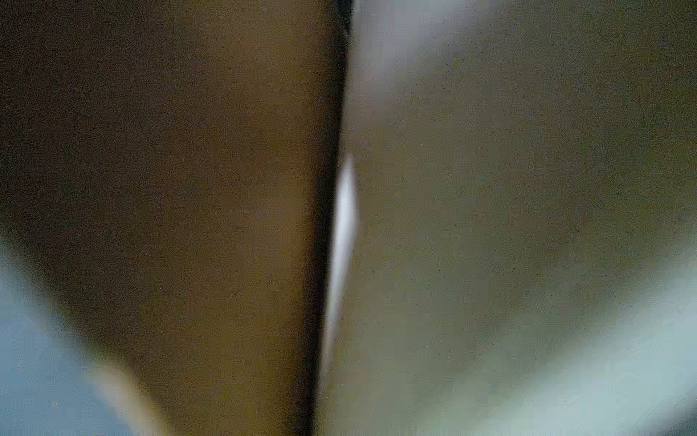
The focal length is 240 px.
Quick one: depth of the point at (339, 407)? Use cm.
6.4 centimetres
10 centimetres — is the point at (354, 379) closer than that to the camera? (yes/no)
Yes
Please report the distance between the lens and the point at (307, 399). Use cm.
7.2 centimetres
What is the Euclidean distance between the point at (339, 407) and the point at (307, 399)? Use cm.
1.3 centimetres
